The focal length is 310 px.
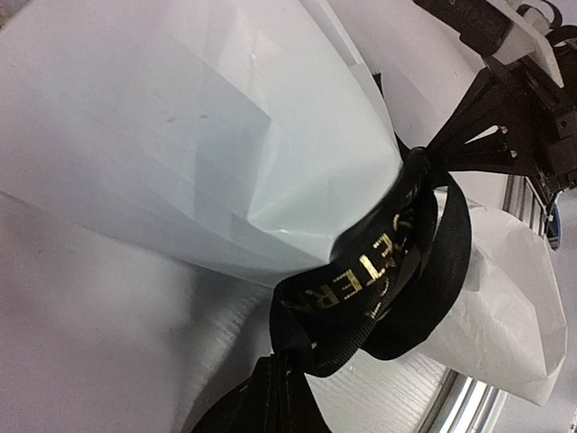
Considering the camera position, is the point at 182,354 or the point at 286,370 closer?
the point at 286,370

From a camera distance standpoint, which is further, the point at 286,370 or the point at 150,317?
the point at 150,317

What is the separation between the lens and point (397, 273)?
3.84 inches

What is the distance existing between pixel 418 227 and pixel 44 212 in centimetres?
16.4

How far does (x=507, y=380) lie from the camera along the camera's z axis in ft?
0.37

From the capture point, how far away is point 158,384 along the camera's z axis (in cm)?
12.3

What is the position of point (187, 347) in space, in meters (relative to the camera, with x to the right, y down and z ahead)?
(-0.045, 0.066, 0.133)

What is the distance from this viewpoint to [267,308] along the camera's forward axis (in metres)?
0.15

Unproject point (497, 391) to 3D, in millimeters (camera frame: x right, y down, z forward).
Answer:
(200, 167, 201)

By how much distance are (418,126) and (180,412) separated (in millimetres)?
266

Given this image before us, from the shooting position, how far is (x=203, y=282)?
144 millimetres

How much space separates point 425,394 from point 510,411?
152 millimetres

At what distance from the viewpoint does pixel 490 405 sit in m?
0.19

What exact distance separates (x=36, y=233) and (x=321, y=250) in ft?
0.43

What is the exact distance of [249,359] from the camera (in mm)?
143

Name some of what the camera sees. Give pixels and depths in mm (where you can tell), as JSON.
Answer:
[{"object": "ribbon", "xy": [379, 280], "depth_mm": 92}, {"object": "paper", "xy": [181, 135]}]

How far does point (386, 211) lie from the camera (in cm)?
9.3

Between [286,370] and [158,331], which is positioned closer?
[286,370]
